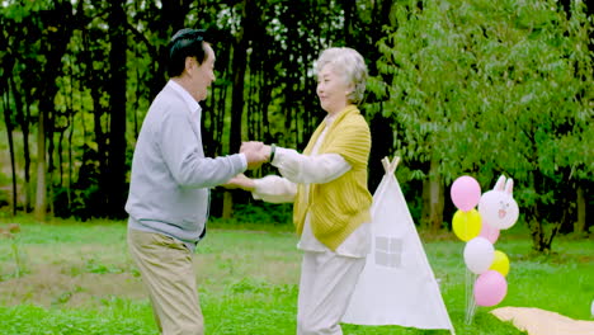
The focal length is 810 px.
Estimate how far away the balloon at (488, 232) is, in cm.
775.0
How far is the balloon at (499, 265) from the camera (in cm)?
776.2
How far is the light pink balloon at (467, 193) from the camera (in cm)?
748.8
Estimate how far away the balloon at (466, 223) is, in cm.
768.0
